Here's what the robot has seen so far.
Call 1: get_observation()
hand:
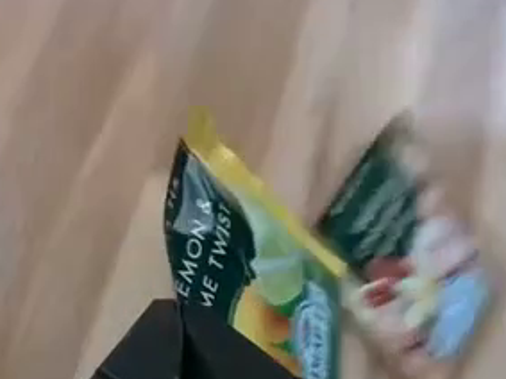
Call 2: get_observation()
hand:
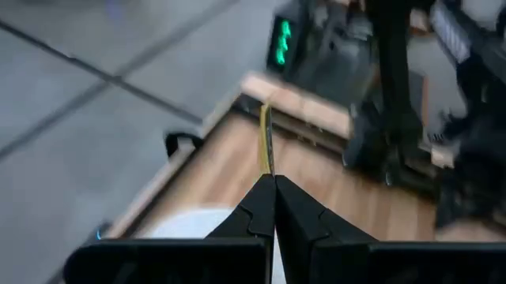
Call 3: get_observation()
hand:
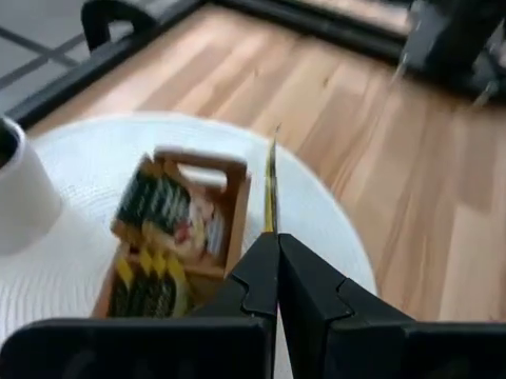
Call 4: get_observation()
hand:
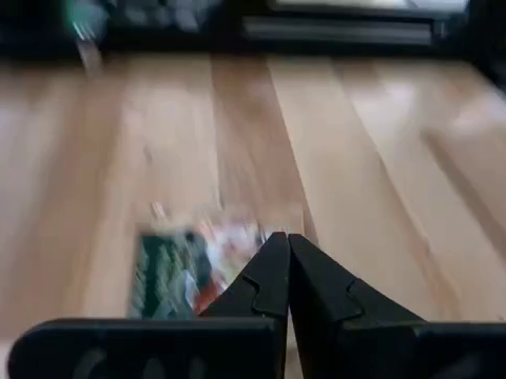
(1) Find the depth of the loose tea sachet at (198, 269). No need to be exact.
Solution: approximately 146 mm
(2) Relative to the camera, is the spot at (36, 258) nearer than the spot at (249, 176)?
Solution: yes
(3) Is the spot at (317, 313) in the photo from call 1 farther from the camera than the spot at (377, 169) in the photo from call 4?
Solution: no
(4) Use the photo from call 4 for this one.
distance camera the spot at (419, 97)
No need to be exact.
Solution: approximately 261 mm
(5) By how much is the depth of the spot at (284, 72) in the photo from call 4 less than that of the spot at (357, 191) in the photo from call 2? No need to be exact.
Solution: 302 mm
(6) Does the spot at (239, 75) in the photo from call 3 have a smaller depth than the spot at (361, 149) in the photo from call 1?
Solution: no
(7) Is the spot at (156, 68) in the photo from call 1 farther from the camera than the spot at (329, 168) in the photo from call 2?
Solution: no
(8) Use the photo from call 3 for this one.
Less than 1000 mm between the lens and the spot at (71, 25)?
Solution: no
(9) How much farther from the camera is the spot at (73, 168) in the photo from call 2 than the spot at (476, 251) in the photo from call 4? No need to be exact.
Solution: 1212 mm
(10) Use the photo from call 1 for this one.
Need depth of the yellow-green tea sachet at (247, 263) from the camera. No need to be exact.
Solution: approximately 141 mm
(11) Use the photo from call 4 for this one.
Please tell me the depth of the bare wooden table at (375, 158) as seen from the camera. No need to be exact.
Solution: approximately 208 mm
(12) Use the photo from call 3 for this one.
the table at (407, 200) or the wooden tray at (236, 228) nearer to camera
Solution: the wooden tray
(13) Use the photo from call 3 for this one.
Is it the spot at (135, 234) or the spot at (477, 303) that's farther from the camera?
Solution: the spot at (477, 303)
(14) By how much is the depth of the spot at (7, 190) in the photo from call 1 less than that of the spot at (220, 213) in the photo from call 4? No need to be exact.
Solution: 50 mm
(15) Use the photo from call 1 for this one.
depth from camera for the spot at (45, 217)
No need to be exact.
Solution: approximately 123 mm
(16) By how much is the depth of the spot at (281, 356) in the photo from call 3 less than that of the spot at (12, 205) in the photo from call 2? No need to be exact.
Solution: 1000 mm
